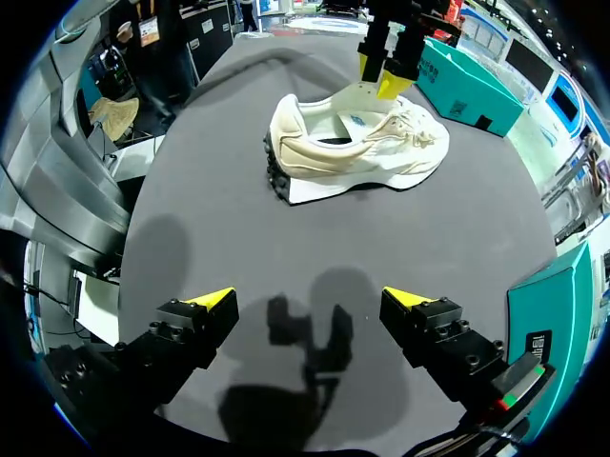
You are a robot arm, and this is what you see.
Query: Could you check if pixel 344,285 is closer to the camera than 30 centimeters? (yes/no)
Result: yes
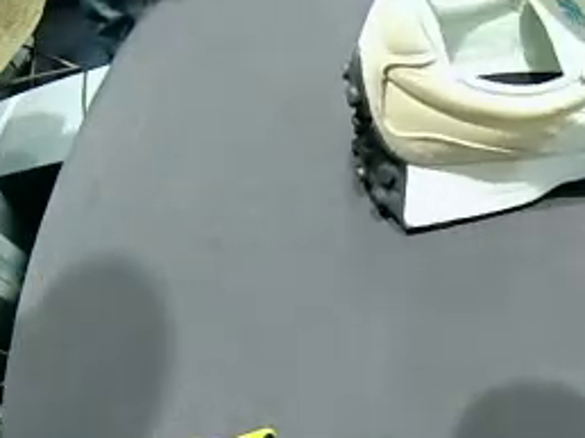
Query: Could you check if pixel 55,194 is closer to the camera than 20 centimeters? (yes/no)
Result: no
